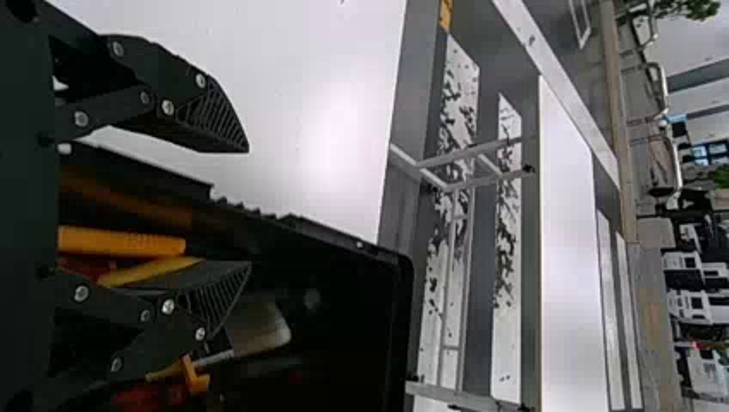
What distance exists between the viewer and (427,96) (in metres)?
2.099

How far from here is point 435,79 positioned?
2.200 metres

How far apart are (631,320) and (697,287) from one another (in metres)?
3.037

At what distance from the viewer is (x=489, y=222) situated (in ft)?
7.937

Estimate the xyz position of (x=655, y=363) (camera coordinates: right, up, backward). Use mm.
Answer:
(3920, -2185, -5083)

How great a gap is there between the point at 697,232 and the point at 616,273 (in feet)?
13.182

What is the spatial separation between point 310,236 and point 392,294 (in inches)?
4.74

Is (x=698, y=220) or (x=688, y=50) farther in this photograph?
(x=688, y=50)

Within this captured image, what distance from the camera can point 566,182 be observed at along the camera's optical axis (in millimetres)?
1289

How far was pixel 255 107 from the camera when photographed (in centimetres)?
43.9

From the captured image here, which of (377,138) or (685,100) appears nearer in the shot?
(377,138)

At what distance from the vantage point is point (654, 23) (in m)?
6.779

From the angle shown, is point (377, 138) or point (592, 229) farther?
point (592, 229)

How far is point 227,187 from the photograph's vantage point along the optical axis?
39.8 centimetres

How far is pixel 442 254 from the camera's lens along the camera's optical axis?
78.30 inches

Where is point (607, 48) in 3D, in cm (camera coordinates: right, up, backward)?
(409.2, 268.7, -638.0)

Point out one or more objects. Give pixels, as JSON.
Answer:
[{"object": "orange handle", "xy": [124, 241]}, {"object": "yellow handle", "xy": [152, 272]}]

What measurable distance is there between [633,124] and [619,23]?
259.0cm
